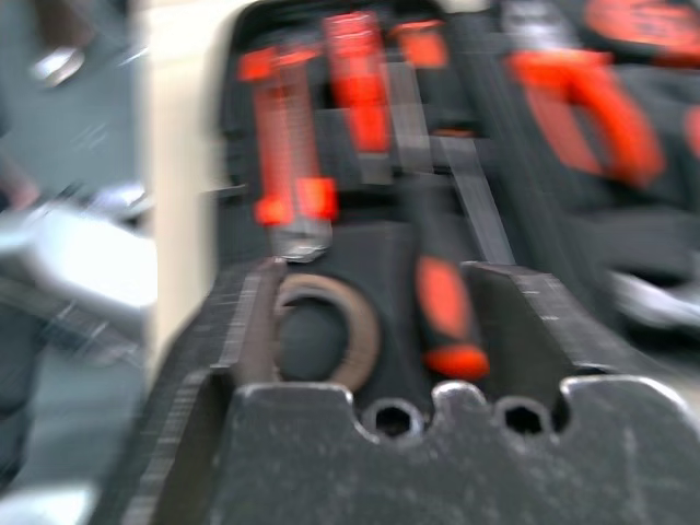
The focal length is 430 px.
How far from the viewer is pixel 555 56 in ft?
0.782

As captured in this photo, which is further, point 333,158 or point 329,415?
point 333,158

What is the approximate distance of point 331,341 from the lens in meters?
0.175

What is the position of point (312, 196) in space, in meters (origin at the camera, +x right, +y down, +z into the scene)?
(-0.016, -0.030, 0.202)

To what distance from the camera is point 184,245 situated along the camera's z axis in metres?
0.217

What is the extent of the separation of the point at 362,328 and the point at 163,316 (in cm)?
9.5

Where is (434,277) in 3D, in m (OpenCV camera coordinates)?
(0.036, 0.007, 0.178)

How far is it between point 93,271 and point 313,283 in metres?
0.268

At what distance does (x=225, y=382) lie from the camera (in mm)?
72

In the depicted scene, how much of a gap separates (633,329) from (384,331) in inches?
4.01

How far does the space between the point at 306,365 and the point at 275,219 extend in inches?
2.64

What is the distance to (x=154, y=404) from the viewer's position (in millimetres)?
68

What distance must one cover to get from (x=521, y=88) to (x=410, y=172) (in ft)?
0.265

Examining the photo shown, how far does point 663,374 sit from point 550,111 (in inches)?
7.50

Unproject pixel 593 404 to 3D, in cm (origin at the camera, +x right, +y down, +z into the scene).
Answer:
(3.5, 2.1, 6.2)

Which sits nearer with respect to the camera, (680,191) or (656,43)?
(680,191)

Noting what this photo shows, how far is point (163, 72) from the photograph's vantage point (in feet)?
0.897

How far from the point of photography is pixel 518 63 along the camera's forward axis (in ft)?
0.775

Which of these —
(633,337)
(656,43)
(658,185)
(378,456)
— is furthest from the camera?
(656,43)

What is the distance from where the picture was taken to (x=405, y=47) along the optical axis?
0.247 metres

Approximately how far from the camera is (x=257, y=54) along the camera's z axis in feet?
0.822

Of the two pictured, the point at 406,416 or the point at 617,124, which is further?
the point at 617,124

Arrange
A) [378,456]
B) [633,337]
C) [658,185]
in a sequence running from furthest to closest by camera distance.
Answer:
[658,185], [633,337], [378,456]
